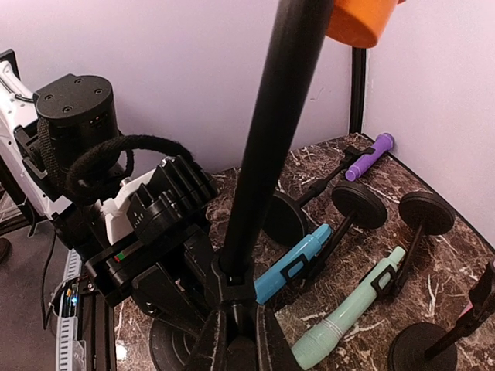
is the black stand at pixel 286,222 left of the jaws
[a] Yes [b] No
b
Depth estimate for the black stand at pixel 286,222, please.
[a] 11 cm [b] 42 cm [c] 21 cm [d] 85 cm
b
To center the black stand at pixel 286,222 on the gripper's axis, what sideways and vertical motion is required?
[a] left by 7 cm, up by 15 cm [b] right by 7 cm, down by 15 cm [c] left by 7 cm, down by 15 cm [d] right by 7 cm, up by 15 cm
b
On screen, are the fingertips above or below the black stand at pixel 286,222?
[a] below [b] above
a
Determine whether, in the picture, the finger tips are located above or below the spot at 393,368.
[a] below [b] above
b
